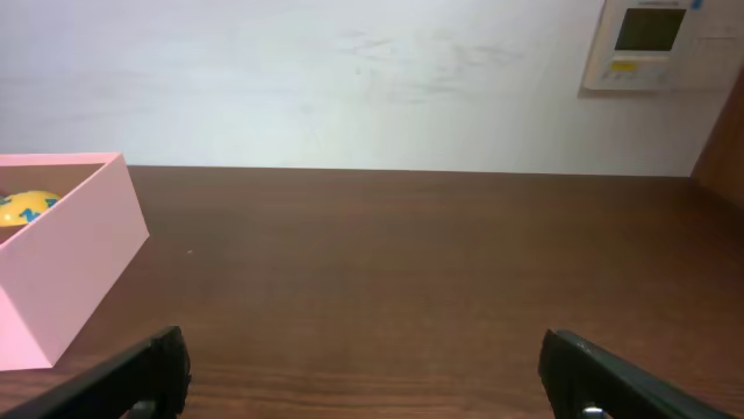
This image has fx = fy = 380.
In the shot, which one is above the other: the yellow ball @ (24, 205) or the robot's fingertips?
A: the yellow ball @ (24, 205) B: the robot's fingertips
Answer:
A
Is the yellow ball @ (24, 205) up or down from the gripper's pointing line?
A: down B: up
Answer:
A
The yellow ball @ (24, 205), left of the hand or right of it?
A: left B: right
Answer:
A
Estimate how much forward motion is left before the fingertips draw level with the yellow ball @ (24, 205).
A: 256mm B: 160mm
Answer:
A
